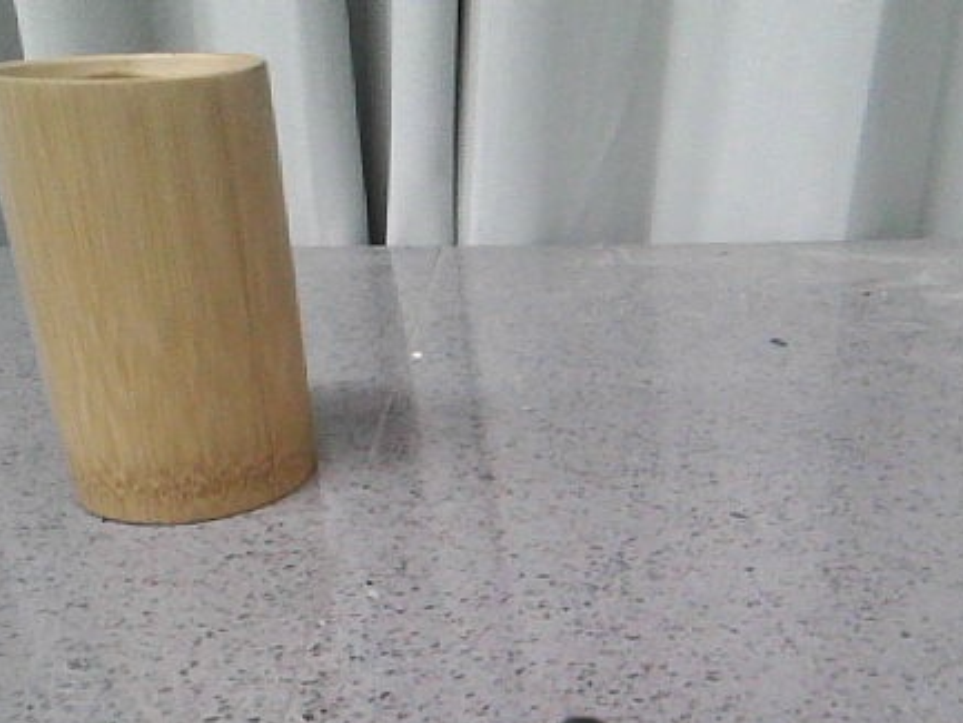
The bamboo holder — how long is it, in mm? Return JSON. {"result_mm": 147}
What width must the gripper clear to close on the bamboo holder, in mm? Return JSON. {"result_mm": 76}
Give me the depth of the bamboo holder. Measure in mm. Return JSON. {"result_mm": 289}
